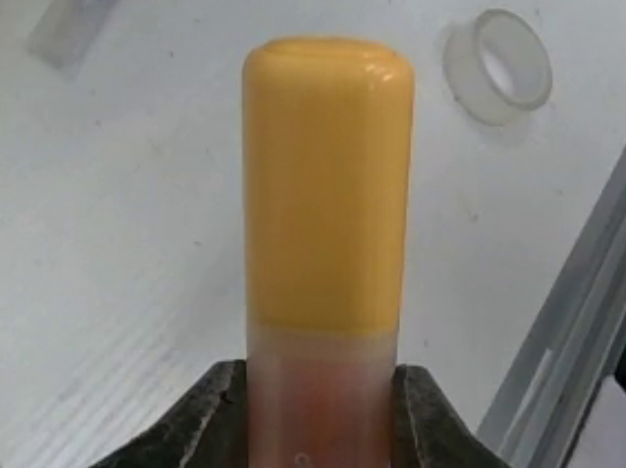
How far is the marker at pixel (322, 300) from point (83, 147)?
About 172 millimetres
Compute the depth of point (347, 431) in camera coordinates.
About 136 millimetres
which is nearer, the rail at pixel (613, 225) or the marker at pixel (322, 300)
The marker
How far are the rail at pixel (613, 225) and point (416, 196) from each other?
About 136 millimetres
